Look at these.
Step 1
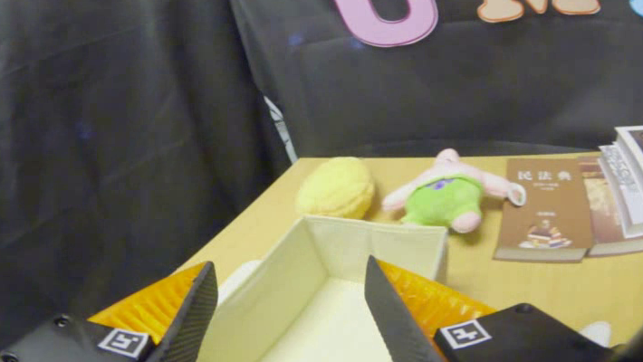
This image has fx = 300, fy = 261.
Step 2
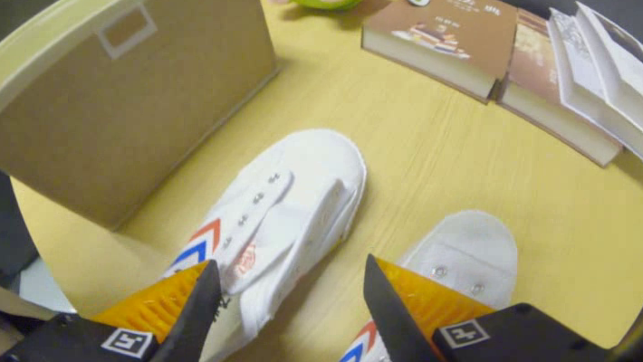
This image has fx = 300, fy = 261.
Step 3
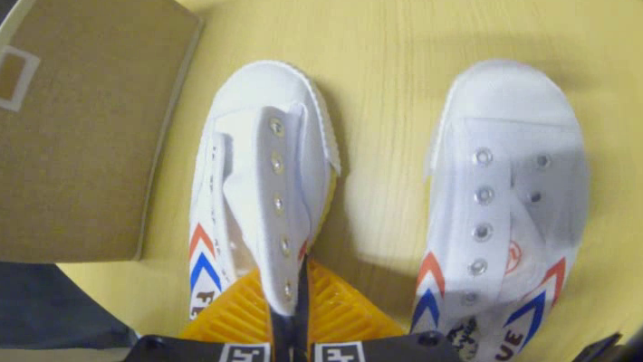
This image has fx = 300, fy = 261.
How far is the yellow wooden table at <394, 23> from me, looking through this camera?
18.6 centimetres

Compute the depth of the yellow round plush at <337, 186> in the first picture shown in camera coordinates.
56.7 centimetres

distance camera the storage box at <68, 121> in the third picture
14.4 centimetres

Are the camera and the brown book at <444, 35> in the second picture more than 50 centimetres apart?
No

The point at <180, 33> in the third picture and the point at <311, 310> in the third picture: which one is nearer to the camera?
The point at <311, 310> in the third picture

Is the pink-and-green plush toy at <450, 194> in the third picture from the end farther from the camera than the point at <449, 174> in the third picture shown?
Yes

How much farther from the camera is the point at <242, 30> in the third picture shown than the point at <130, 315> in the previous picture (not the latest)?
14.5 centimetres

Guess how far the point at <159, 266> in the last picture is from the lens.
22.3 centimetres

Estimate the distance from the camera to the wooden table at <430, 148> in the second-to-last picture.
25.2 centimetres

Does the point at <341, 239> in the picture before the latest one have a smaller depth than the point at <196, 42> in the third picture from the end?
Yes

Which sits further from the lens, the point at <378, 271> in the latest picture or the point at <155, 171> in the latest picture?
The point at <155, 171> in the latest picture

